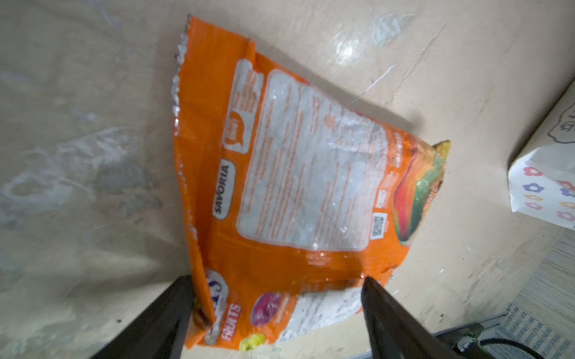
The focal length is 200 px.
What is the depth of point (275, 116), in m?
0.071
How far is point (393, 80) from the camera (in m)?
0.112
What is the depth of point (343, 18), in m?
0.089
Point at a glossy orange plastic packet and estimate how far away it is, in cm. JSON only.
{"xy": [308, 185], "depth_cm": 7.8}
